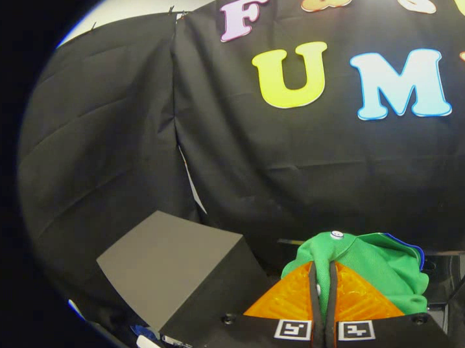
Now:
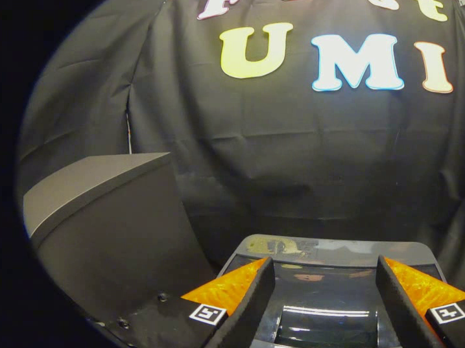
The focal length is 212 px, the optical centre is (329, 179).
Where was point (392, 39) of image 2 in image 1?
[436, 55]
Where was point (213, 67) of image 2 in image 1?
[254, 97]
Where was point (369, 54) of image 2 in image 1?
[414, 75]
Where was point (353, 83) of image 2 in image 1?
[399, 111]
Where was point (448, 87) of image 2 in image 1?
out of view
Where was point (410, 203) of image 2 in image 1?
[454, 222]
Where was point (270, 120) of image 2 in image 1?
[320, 151]
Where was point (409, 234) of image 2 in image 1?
[452, 242]
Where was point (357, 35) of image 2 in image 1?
[397, 52]
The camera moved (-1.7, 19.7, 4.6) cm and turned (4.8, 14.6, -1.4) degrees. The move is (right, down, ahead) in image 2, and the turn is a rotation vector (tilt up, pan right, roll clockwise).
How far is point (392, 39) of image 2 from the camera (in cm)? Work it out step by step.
Match in image 1: (436, 55)
Lens distortion: too large to triangulate
Depth ≈ 68.0 cm
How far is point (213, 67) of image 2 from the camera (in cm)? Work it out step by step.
Match in image 1: (254, 97)
Lens distortion: too large to triangulate
Depth ≈ 67.3 cm
